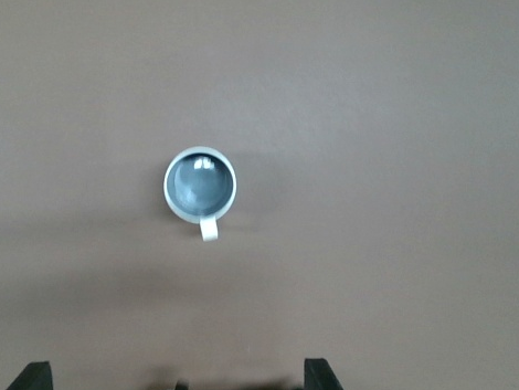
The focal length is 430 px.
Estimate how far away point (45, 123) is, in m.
0.576
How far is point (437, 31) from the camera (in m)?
0.558
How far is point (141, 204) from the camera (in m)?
0.587
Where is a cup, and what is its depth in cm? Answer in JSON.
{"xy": [200, 177], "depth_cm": 55.9}
